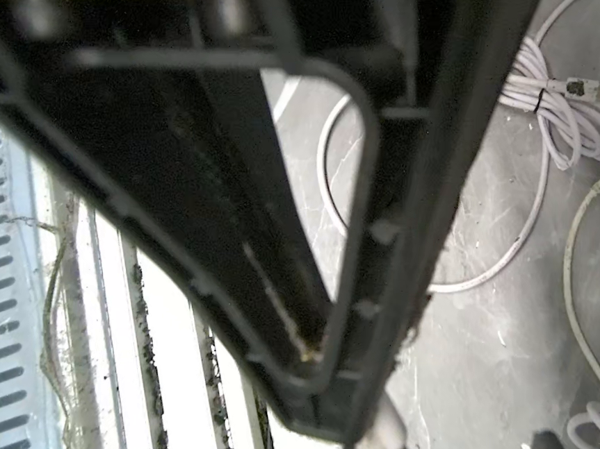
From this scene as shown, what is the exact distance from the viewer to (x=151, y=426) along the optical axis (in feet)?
0.903

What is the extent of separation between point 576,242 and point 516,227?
0.113ft

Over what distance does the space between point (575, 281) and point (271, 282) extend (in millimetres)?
212

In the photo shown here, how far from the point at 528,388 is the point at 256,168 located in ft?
0.687

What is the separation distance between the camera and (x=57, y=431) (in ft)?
0.934

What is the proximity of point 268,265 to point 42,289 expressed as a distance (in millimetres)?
250

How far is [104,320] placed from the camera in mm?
289

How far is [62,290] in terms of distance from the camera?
0.297 meters

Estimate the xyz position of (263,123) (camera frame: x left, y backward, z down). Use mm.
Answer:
(5, -89, -17)

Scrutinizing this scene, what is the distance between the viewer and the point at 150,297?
0.937ft

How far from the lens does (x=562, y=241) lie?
0.233 m

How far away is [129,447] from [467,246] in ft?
0.641

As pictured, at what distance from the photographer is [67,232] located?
302 mm

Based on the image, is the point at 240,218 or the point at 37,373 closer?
the point at 240,218

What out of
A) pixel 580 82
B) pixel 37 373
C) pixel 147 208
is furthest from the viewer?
pixel 37 373

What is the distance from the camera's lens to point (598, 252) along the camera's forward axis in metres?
0.227

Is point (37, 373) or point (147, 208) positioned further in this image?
point (37, 373)

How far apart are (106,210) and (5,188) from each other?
0.278m

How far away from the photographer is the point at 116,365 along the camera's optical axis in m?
0.283

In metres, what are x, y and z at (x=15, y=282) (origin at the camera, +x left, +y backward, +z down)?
(0.142, -0.305, 0.026)

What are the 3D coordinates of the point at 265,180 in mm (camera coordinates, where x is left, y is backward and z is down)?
(5, -88, -8)

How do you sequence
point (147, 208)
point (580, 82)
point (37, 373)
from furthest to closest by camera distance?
point (37, 373) > point (580, 82) > point (147, 208)
